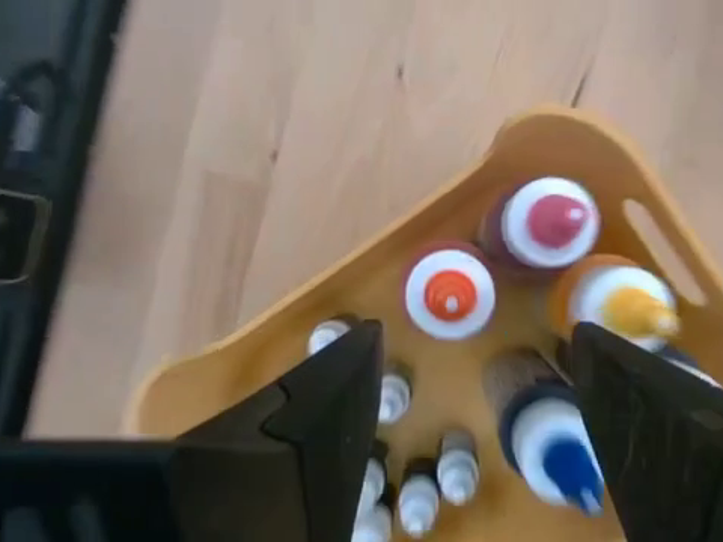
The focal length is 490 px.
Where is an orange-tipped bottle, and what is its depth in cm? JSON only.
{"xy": [607, 292], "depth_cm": 13.8}
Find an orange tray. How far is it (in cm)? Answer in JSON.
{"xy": [553, 142], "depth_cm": 16.7}
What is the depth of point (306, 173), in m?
0.240
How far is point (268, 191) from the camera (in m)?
0.241
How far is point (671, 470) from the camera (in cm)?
7.2
